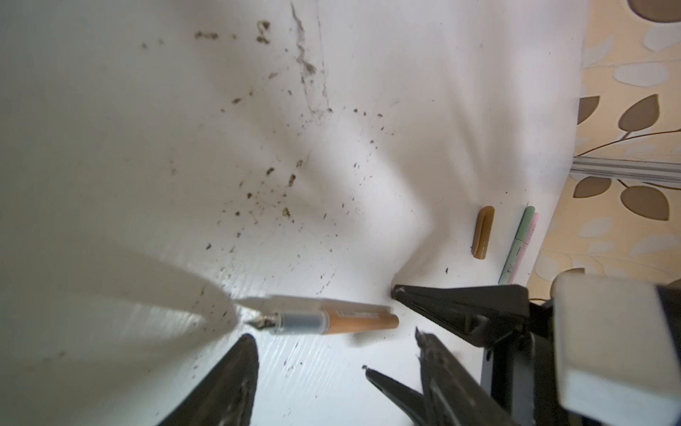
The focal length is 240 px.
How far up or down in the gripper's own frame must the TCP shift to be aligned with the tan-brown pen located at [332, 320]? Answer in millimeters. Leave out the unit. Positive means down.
20
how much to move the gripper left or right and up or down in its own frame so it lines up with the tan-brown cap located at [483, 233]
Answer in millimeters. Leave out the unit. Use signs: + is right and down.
[163, 51]
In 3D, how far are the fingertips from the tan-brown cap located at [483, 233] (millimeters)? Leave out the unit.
237
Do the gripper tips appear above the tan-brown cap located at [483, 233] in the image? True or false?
false
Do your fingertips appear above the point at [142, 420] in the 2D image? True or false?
true
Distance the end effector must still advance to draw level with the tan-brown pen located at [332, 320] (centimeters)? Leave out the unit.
3.0
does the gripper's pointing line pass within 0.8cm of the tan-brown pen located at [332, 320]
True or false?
false
